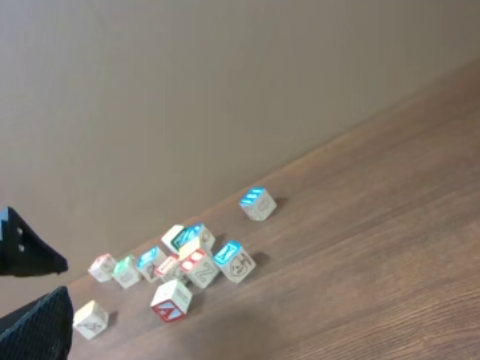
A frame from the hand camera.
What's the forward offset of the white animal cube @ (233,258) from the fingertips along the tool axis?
roughly 11.9in
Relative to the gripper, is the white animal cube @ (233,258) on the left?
yes
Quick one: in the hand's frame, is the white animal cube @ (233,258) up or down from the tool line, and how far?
down by 8.6in
